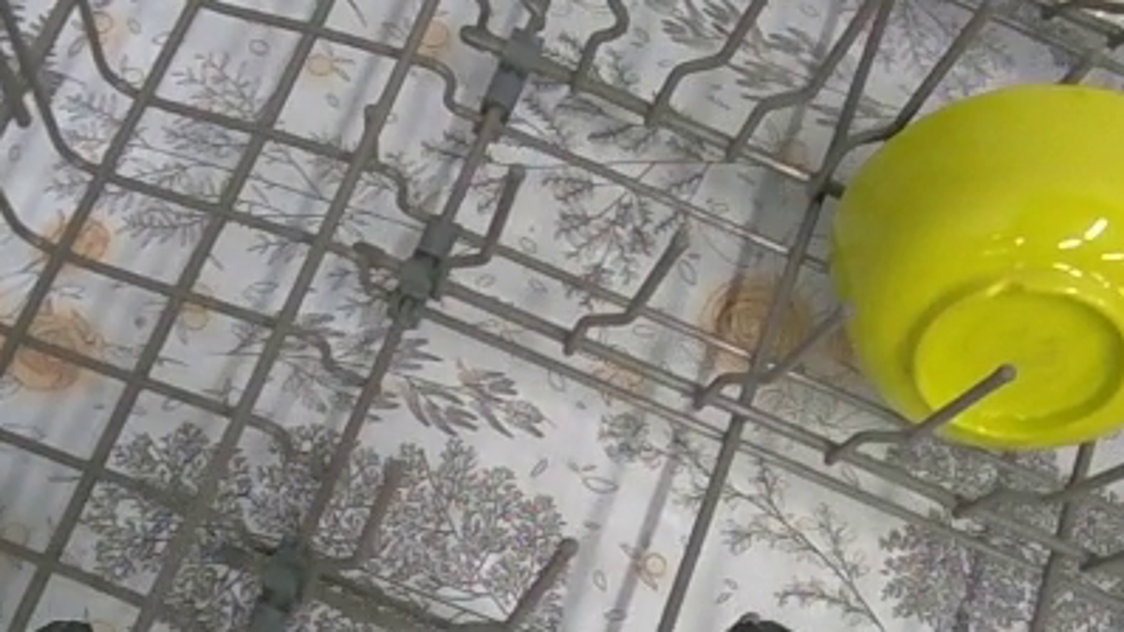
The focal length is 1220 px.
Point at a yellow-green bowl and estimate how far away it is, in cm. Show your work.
Pixel: (1035, 227)
Opposite edges: (1035, 86), (1035, 447)
Apparent size = 447 − 86 = 361 px
Real size ≈ 10.2 cm
Depth = focal length × real size ÷ apparent size = 1220 × 10.2 ÷ 361 = 34.5 cm
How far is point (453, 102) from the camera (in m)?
0.430
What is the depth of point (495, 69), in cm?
43.7
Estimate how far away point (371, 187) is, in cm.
42.2
